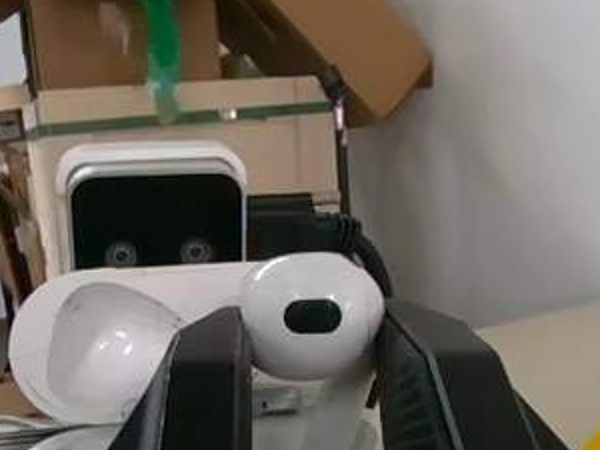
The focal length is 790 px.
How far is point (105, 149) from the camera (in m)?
0.189
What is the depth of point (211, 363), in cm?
7.6
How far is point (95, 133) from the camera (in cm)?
98.6
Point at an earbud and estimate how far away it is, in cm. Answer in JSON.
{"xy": [309, 305], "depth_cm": 9.5}
